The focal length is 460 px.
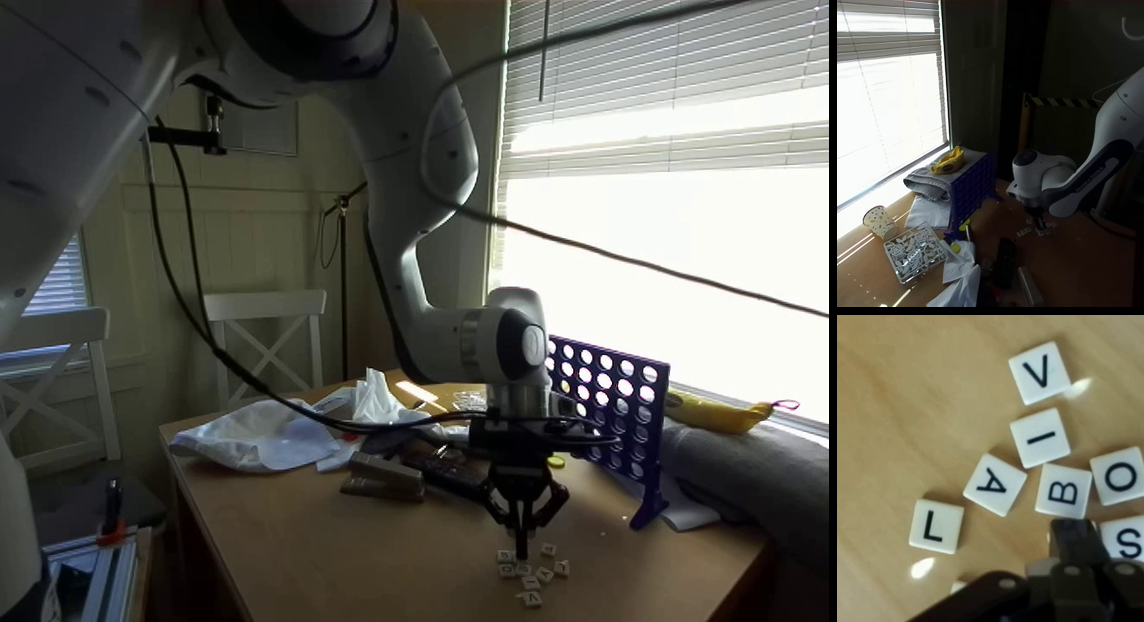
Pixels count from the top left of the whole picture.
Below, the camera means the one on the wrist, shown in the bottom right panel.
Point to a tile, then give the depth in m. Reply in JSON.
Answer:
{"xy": [994, 484], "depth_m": 0.175}

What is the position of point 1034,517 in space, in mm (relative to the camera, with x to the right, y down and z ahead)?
(17, 19, 178)

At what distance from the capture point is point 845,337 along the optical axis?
0.604 ft

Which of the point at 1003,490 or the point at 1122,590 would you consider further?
the point at 1003,490

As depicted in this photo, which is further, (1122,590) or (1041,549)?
(1041,549)

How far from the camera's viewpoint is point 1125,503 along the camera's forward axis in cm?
17.6

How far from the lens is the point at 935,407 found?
182 mm

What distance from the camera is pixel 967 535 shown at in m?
0.180

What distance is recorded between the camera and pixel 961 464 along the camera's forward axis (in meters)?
0.181

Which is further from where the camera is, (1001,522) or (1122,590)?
(1001,522)

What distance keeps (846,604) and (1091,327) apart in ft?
0.474

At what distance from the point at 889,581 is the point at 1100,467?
0.093 meters

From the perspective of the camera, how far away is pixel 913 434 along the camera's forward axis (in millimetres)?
182

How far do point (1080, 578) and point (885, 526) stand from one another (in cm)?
8.9

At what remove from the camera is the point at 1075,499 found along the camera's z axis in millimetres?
174

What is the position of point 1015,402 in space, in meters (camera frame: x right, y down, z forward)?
(0.010, -0.025, 0.179)

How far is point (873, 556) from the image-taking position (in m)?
0.183

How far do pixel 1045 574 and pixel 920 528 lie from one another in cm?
5.9
